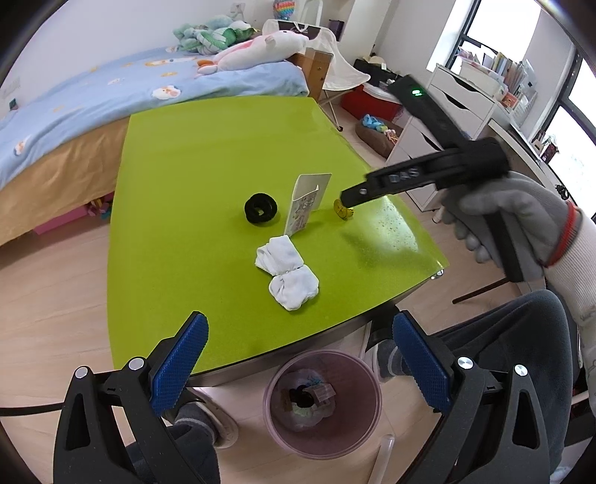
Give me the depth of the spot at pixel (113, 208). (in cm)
24.4 centimeters
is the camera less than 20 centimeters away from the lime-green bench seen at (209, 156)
no
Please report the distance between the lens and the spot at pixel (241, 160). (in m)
0.335 meters
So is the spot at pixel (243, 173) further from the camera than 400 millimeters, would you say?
no
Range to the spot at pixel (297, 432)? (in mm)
403 millimeters
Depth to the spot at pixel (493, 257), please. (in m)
0.153 meters
